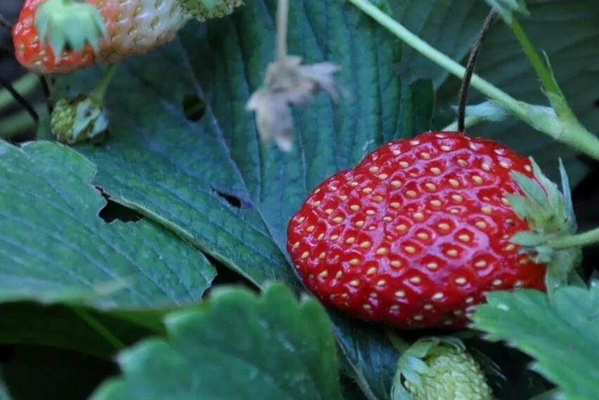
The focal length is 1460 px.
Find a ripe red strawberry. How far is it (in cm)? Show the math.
Location: (416, 232)
Edge pixels: (294, 263), (532, 174)
Apparent size = sqrt((532 - 294)**2 + (263 - 174)**2) = 254 px
Real size ~ 3.2 cm
Distance from the camera = focal length * real size / apparent size = 1460 * 3.2 / 254 = 18.4 cm
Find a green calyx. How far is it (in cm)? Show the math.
Location: (547, 223)
Edge pixels: (531, 159), (562, 282)
Apparent size = sqrt((562 - 531)**2 + (282 - 159)**2) = 127 px
Real size ~ 1.6 cm
Distance from the camera = focal length * real size / apparent size = 1460 * 1.6 / 127 = 18.4 cm
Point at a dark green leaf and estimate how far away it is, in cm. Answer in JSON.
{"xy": [460, 15], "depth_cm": 22.1}
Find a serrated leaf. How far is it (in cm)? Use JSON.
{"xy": [233, 153], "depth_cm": 21.0}
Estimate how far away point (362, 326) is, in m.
0.19
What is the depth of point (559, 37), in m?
0.23
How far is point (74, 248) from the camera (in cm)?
17.3
